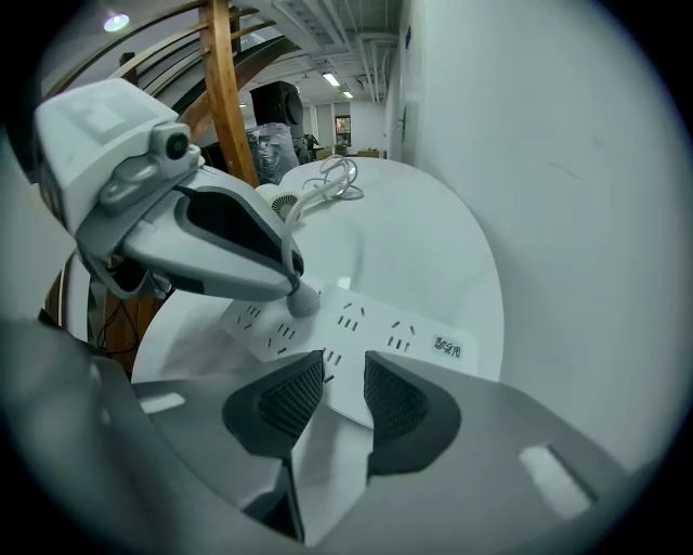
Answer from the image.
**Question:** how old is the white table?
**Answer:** can't tell from the photo

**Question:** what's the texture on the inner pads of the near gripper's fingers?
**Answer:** The dark pads have a fine, bumpy grid-like texture.

**Question:** Is it the spot at <293, 420> or the point at <303, 299> that's closer to the camera? Reply in plain English.
**Answer:** Between the spot at <293, 420> and the point at <303, 299>, the lens is nearest to the spot at <293, 420>.

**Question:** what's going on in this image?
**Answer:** A fisheye wrist view shows a gripper over a white power strip on a round white table, with another robot gripper reaching in from the left holding a cable end.

**Question:** Where along the depth axis is the power strip at <401, 336>, counting from the camera? Measure in inches. Reply in plain English.
**Answer:** The depth at the power strip at <401, 336> is 4.7 in.

**Question:** Depth of the spot at <354, 384> from the viewer? Measure in inches. Reply in plain English.
**Answer:** The camera sees the spot at <354, 384> at a depth of 4.2 in.

